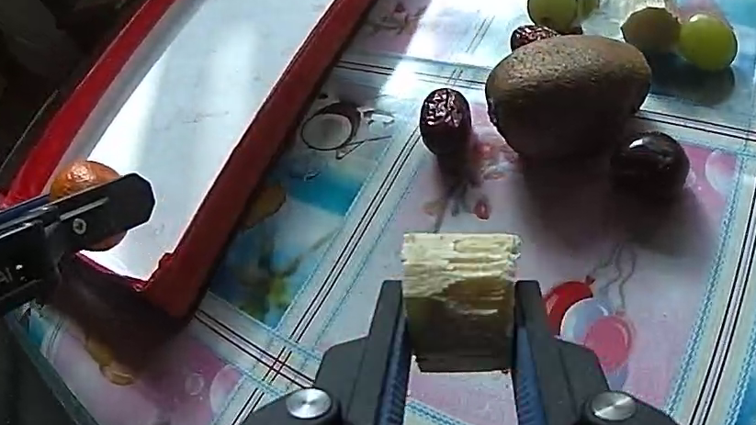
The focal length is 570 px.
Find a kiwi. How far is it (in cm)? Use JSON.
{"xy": [561, 97], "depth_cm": 19.1}
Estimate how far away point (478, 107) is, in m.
0.249
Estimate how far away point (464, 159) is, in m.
0.234
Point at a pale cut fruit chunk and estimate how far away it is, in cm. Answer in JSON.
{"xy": [459, 280], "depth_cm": 10.3}
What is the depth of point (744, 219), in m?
0.180
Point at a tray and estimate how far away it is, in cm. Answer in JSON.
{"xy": [194, 97], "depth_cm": 32.1}
